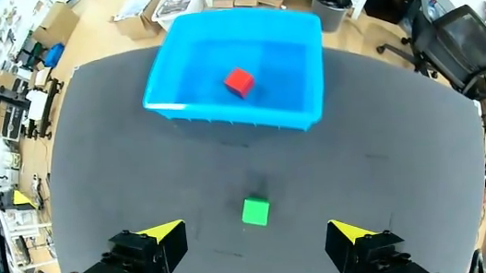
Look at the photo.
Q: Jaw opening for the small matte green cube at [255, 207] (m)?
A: roughly 0.032 m
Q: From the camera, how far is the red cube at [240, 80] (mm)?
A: roughly 251 mm
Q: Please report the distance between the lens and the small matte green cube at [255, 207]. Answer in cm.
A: roughly 23.4 cm
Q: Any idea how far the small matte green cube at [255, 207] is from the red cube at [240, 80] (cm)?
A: roughly 16.8 cm
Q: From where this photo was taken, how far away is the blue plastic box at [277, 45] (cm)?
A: roughly 28.7 cm
